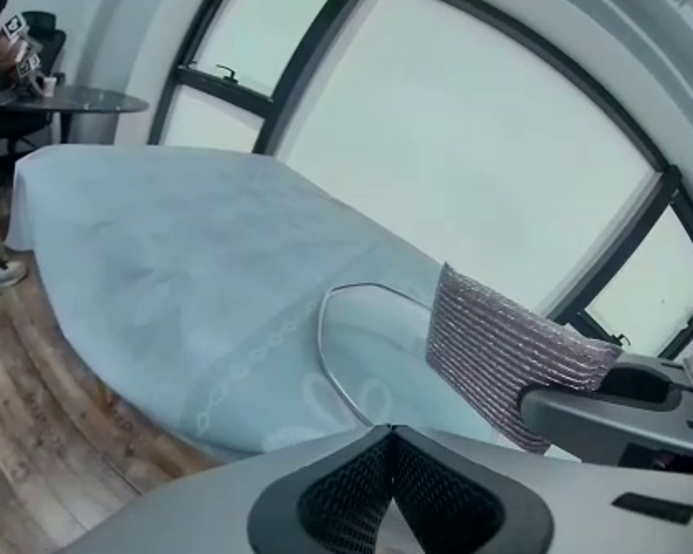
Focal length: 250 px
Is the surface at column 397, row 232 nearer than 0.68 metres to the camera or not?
Nope
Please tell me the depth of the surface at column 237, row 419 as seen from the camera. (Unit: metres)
I'd estimate 0.172 metres.
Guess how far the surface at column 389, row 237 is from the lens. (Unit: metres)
It's about 0.784 metres away.
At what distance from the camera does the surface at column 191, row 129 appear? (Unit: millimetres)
1409 millimetres from the camera.
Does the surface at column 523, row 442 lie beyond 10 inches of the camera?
Nope
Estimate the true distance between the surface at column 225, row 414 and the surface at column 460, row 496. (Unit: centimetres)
18.0 centimetres or so.
